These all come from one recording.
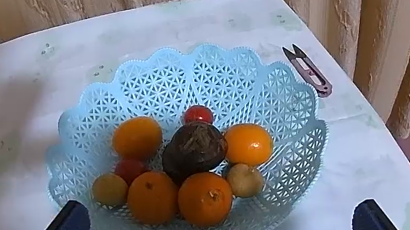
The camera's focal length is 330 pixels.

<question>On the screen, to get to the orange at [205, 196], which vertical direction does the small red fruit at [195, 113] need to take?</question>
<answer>down</answer>
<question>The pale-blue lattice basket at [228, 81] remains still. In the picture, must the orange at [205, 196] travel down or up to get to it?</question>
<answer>up</answer>
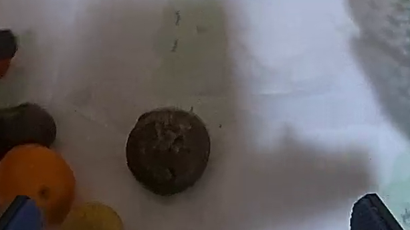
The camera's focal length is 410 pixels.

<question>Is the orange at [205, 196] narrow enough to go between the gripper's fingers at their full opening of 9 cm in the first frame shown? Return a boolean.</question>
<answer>true</answer>
